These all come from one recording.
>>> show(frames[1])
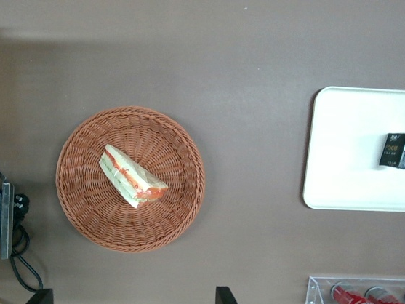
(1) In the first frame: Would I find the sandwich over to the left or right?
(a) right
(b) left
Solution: (b)
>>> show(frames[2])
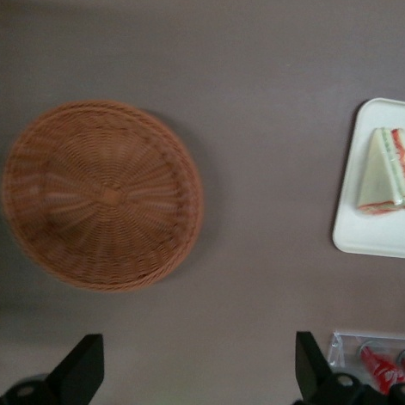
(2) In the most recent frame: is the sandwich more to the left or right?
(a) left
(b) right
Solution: (b)
